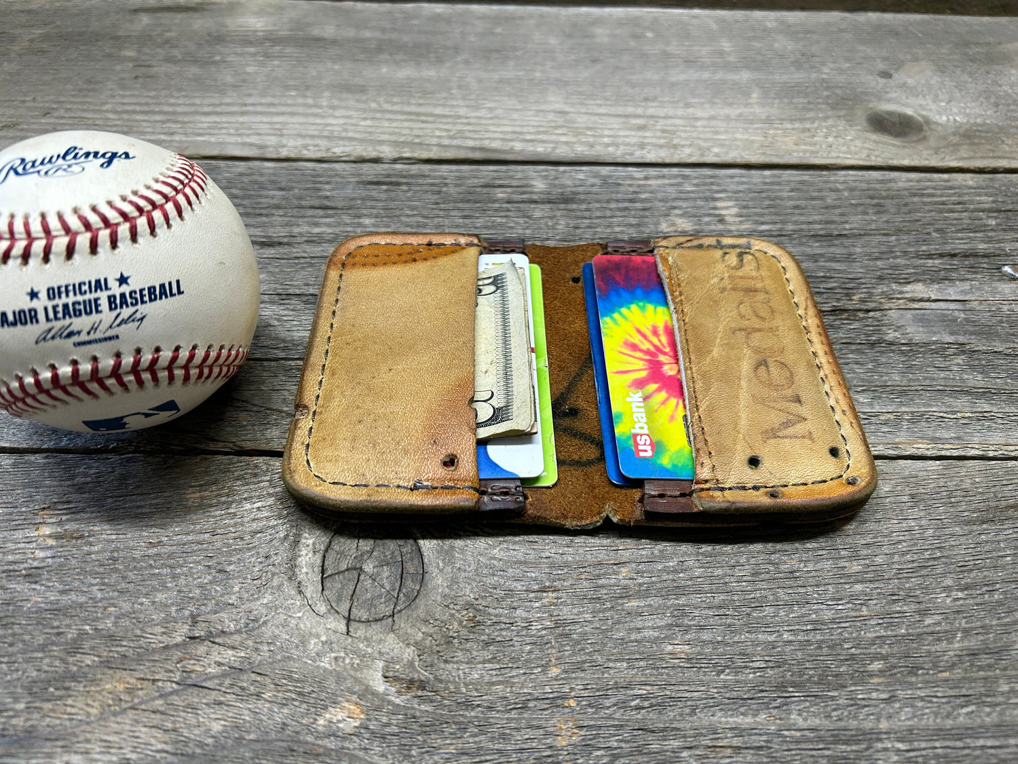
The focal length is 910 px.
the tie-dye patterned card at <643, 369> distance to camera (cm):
23
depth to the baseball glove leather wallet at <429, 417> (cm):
21
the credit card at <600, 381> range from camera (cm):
23
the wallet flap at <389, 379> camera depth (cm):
22
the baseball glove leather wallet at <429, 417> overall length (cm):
13
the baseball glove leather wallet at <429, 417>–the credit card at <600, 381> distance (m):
0.05
